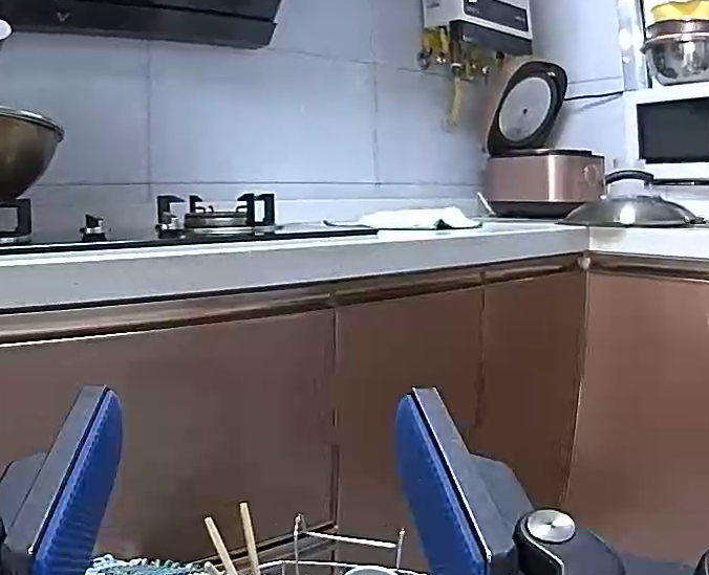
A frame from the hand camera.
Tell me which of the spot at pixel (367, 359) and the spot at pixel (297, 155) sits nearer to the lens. the spot at pixel (367, 359)
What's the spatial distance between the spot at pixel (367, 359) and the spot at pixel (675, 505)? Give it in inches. 27.3 inches
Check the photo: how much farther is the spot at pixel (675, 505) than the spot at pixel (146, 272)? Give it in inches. 16.3 inches
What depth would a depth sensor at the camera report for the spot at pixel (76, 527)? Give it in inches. 3.3 inches
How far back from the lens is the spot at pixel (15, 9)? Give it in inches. 36.9 inches
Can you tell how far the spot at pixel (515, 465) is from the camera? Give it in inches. 44.0 inches
